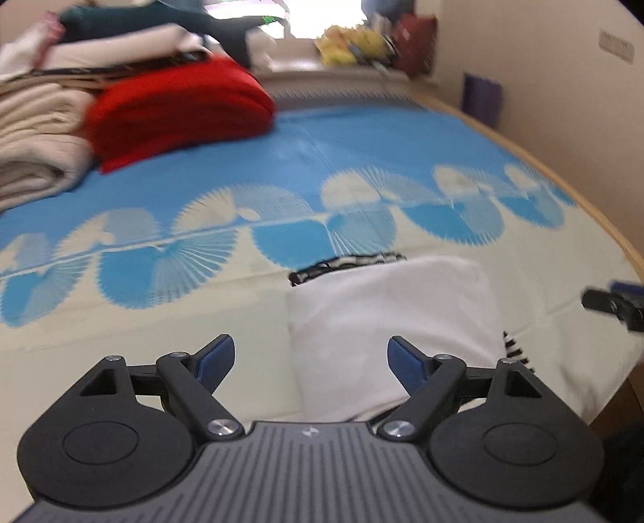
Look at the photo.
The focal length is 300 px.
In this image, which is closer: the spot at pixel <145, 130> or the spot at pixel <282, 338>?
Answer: The spot at pixel <282, 338> is nearer.
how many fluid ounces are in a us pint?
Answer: 16 fluid ounces
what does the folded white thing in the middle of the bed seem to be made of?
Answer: it looks like it's made of soft fabric.
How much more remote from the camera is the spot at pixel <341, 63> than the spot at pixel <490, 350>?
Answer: 985 millimeters more distance.
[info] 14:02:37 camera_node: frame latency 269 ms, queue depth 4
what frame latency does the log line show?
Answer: the log line shows a frame latency of 269 ms.
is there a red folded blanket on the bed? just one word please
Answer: yes
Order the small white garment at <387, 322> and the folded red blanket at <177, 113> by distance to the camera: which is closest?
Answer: The closer one is the small white garment.
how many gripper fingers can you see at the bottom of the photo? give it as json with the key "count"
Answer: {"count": 2}
